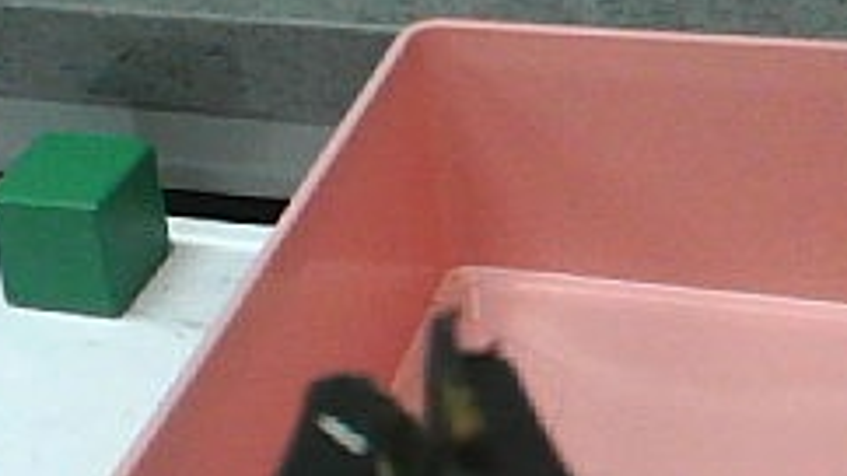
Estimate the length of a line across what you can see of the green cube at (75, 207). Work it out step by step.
Actual span ≈ 6.8 cm
Edge pixels: (75, 134), (75, 313)
Apparent span = 313 − 134 = 179 px
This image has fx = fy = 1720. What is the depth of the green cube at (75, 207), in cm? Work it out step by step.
Depth = focal length × actual span ÷ apparent span = 1720 × 6.8 ÷ 179 = 65.3 cm
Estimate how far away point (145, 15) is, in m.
0.66
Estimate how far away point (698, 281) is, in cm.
61.7
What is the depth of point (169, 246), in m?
0.68
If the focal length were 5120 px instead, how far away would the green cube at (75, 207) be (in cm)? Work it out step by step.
Depth = focal length × actual span ÷ apparent span = 5120 × 6.8 ÷ 179 = 194.5 cm
